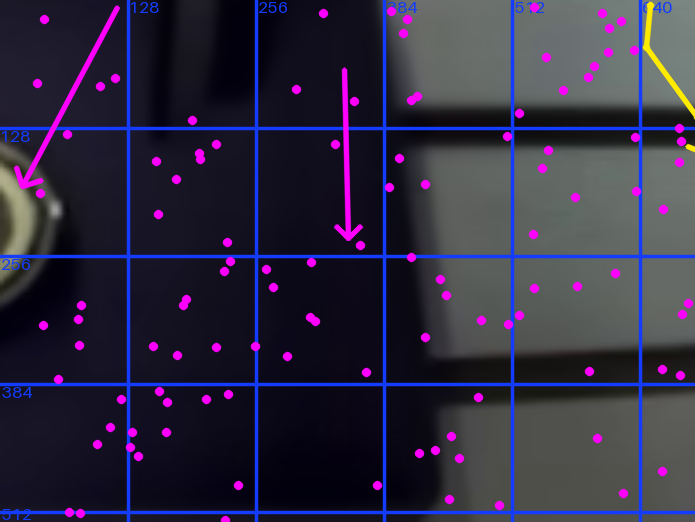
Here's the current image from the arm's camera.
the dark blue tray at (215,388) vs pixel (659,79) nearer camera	The dark blue tray at (215,388).
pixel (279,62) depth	23.1 cm.
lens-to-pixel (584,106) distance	25.2 cm.
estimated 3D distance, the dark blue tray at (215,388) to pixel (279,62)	6.2 cm.
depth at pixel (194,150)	22.3 cm.
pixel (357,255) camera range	20.3 cm.
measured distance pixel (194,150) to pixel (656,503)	10.0 cm.
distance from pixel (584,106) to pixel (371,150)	6.5 cm.
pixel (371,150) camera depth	20.4 cm.
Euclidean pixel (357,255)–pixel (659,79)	8.9 cm.
